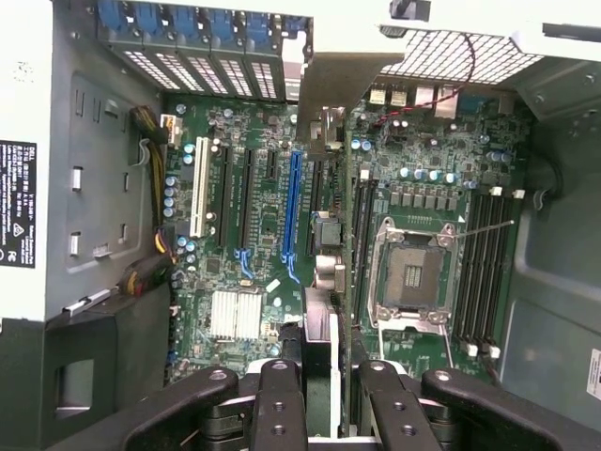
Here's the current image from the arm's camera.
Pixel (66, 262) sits 8.2 inches from the camera.
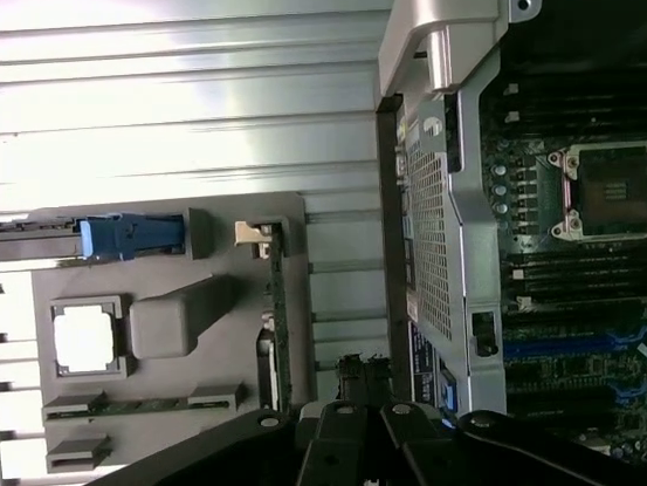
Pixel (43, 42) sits 14.6 inches from the camera.
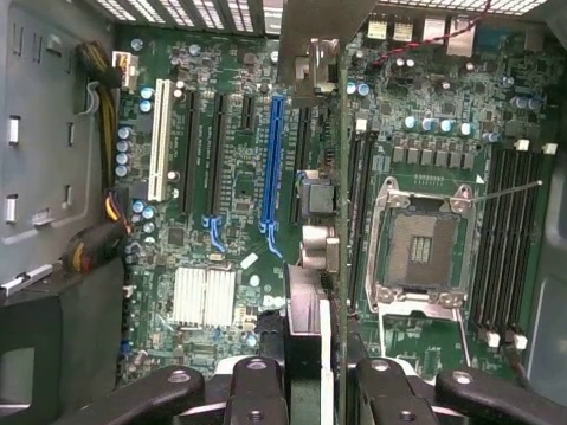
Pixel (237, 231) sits 13.6 inches from the camera.
